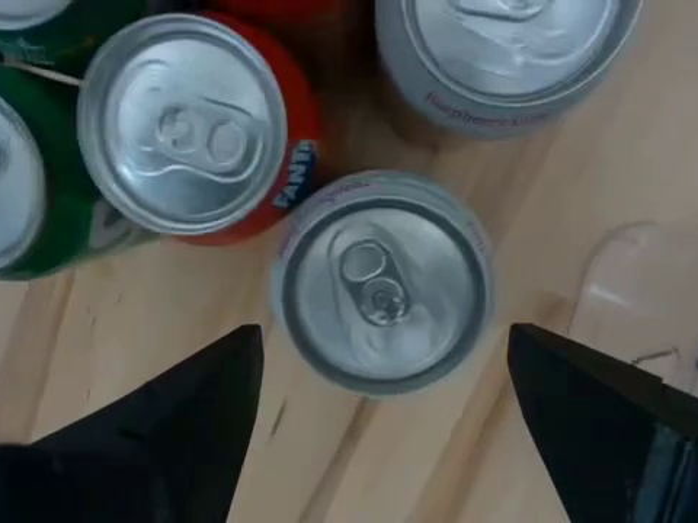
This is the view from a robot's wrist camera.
the spot at pixel <697, 188>–the spot at pixel <311, 172> distance (mm) ... 202
lens-to-spot at pixel <64, 179> distance (mm) ... 129
depth order the spot at pixel <237, 282> vs the spot at pixel <311, 172> - farther ... spot at pixel <237, 282>
